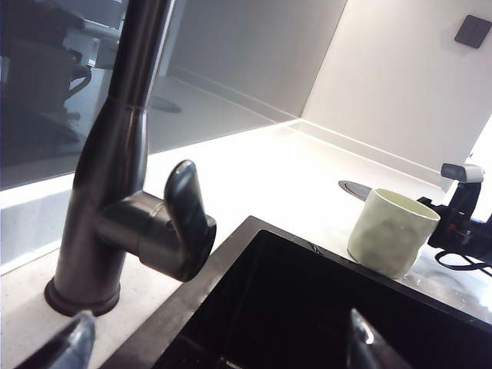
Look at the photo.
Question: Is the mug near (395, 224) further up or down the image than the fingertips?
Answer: up

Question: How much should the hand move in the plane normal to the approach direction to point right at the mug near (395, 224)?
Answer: 18.0 cm right, 16.9 cm down

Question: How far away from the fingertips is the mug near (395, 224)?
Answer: 37.9 cm

